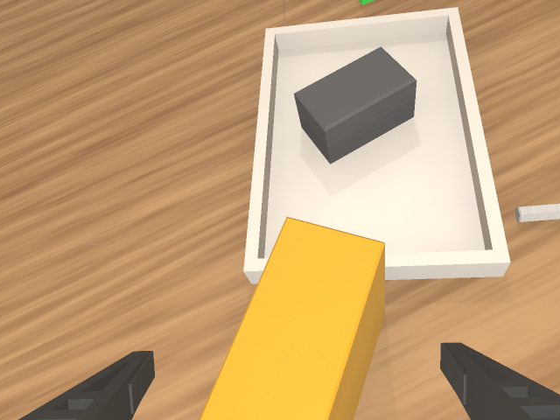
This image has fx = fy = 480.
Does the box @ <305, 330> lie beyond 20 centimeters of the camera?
No
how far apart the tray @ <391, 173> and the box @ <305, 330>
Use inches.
Best guess: 5 inches.
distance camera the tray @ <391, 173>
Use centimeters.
About 26 centimeters from the camera.
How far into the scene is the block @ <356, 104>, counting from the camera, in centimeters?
Around 24 centimeters.
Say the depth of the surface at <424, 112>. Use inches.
Its depth is about 11 inches.
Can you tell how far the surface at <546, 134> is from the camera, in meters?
Roughly 0.25 meters from the viewpoint.
